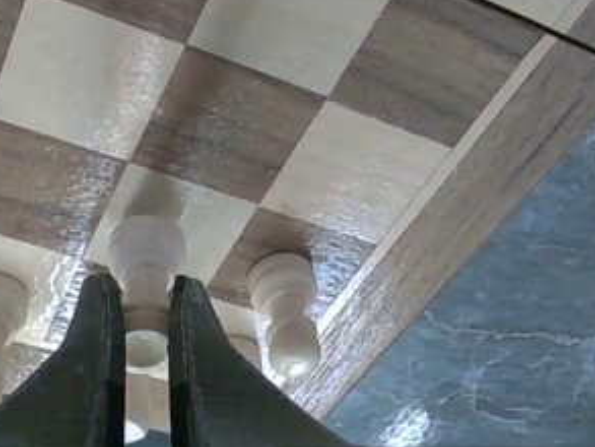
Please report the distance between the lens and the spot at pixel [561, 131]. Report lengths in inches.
Maybe 7 inches.
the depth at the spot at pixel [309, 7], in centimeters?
Estimated at 15 centimeters.
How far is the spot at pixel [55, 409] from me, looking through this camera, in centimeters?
Close to 8 centimeters.
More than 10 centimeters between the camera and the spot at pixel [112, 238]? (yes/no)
Yes
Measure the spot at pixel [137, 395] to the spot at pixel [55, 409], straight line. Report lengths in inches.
About 5 inches, straight-line.
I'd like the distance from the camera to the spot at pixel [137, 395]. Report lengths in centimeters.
Close to 21 centimeters.
